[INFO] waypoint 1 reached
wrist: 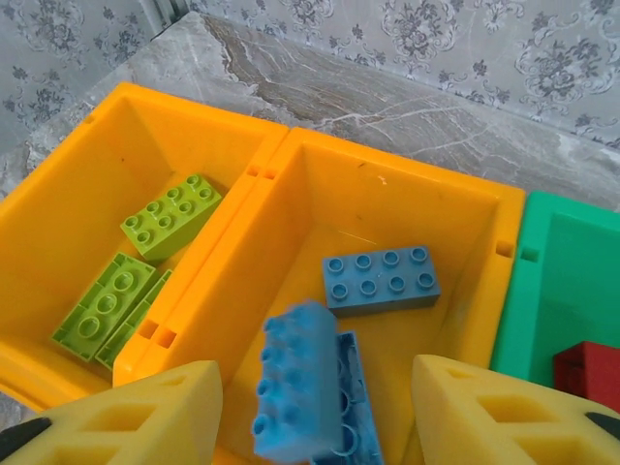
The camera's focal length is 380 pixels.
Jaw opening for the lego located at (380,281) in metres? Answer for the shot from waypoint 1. The lego located at (380,281) is approximately 0.034 m in width.
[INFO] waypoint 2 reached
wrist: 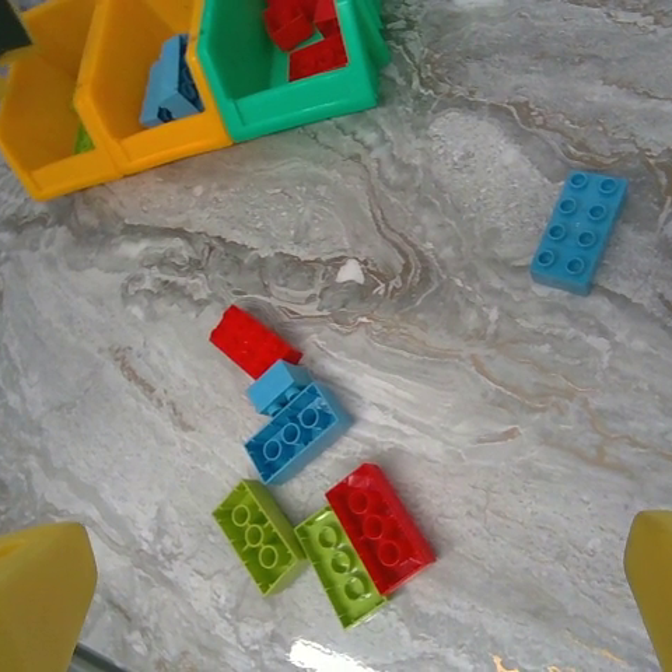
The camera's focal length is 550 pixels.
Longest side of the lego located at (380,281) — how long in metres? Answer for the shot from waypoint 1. Lengthwise, the lego located at (380,281) comes in at around 0.061 m.
